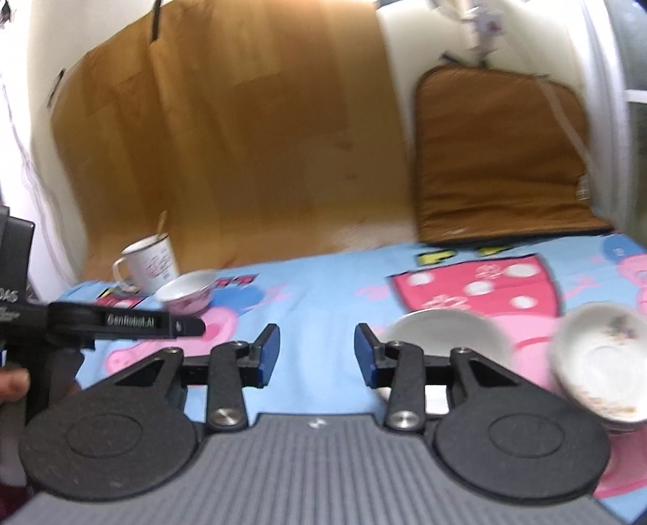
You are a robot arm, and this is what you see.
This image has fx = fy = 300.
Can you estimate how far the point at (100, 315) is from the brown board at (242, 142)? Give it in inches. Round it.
16 inches.
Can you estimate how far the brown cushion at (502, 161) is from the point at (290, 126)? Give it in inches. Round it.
14 inches.
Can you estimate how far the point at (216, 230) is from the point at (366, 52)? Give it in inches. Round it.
17 inches.
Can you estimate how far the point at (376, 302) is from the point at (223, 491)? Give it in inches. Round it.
12 inches.
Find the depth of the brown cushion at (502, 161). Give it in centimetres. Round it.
42 centimetres.
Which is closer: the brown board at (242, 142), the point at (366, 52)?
The point at (366, 52).
